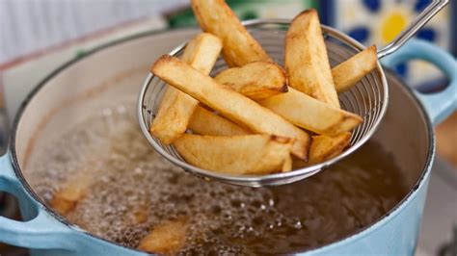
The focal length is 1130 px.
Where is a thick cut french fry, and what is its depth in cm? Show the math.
Pixel: (228, 103)
Edge pixels: (155, 63), (308, 145)
Apparent size = sqrt((308 - 155)**2 + (145 - 63)**2) = 174 px
True size ~ 8.8 cm
Distance from the camera = focal length * true size / apparent size = 1130 * 8.8 / 174 = 57.1 cm
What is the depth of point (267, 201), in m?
0.685
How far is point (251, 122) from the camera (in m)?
0.568
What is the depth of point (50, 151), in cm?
73.6
